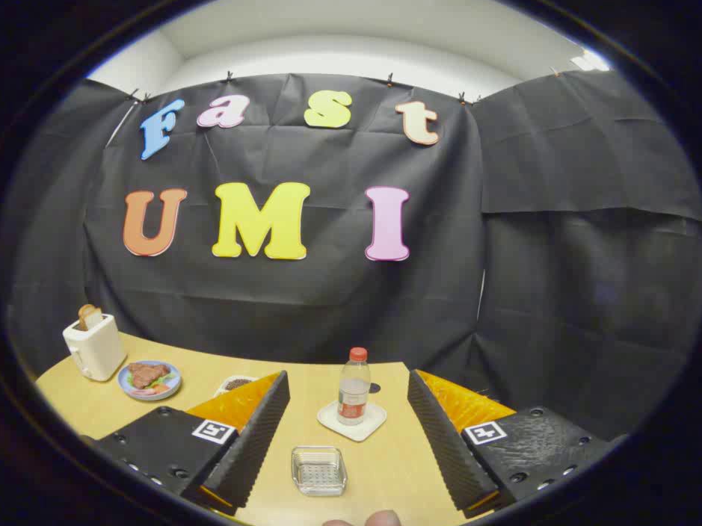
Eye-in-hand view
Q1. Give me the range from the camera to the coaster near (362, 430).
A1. I'd say 0.369 meters.

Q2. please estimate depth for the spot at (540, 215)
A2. Its depth is about 0.669 meters.

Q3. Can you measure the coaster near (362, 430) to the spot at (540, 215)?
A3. About 0.955 meters.

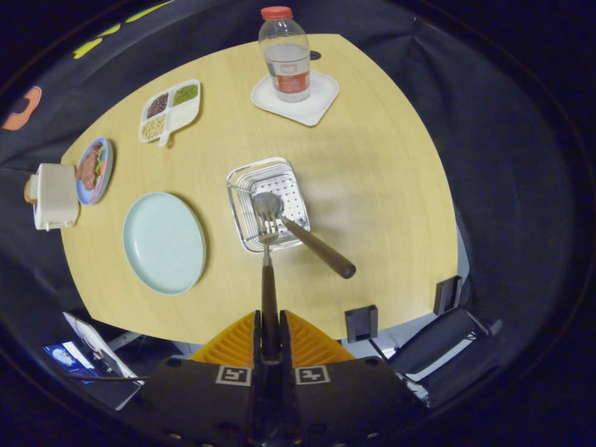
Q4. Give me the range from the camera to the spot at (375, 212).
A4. I'd say 0.278 meters.

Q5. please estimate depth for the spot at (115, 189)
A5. Its depth is about 0.315 meters.

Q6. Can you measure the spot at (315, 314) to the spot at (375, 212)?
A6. About 0.205 meters.

